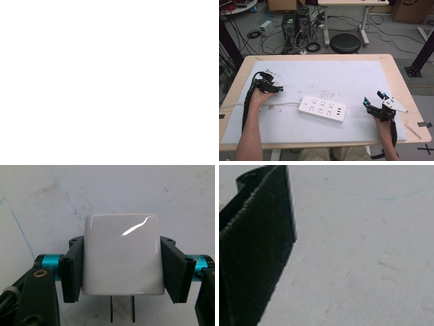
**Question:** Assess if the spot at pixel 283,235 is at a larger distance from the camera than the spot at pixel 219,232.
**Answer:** yep

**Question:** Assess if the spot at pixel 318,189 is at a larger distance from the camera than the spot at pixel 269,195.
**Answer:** yep

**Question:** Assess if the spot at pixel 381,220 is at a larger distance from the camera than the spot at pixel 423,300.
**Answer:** yep

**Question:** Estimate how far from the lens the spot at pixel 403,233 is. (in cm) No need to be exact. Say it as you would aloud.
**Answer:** twenty-two centimetres

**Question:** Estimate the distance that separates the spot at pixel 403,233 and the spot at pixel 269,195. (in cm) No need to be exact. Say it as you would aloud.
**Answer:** fourteen centimetres

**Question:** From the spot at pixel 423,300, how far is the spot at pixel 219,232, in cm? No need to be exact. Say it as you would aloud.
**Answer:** thirteen centimetres

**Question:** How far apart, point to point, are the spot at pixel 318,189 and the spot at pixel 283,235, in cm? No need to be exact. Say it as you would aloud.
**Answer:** seventeen centimetres

